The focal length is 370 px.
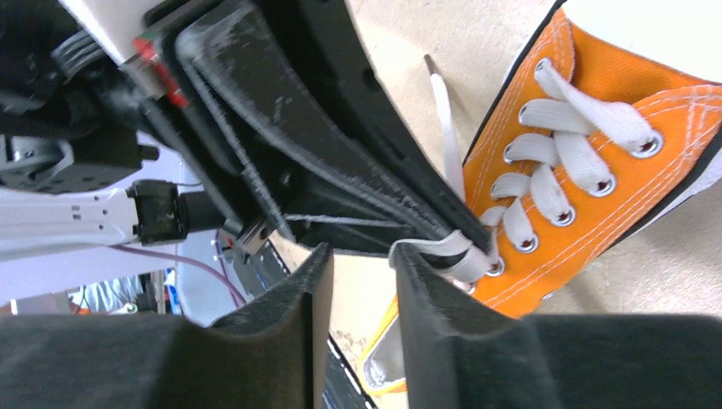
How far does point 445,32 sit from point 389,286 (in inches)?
7.40

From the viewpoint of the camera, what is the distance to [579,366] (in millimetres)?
31

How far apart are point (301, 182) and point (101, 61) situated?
0.309ft

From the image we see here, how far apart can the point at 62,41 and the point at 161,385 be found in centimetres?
15.3

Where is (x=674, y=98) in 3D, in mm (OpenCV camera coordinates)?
(90, -33, 107)

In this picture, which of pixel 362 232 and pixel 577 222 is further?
pixel 362 232

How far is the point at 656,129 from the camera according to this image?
11.1cm

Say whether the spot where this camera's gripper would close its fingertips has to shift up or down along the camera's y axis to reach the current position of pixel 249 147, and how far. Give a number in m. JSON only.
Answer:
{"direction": "up", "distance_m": 0.035}

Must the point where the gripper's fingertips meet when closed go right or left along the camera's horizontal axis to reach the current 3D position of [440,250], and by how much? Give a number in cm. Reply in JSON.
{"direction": "right", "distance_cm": 2.8}

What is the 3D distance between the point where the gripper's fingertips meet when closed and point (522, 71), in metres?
0.10

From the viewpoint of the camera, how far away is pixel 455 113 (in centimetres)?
22.4

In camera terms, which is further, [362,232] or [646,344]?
[362,232]

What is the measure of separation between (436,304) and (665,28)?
10.6cm

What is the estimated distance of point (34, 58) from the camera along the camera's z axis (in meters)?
0.12

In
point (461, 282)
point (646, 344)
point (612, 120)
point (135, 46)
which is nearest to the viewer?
point (646, 344)

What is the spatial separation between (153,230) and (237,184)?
40.2 cm

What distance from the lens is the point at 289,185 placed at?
0.14 metres

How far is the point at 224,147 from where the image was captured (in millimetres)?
118

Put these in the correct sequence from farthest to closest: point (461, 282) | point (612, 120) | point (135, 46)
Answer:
point (461, 282)
point (612, 120)
point (135, 46)

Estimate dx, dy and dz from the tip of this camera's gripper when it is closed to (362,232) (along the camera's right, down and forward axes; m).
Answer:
(-0.001, -0.006, 0.008)

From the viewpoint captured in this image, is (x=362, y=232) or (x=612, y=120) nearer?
(x=612, y=120)

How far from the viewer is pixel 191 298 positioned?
0.90 m

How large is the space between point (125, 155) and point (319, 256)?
145mm

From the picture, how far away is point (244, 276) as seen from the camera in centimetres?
55.9

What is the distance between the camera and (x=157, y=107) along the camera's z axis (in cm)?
10.8

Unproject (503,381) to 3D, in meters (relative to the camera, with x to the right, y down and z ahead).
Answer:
(0.015, 0.019, 0.041)

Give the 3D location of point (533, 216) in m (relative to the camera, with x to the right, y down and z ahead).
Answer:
(0.062, 0.002, 0.139)
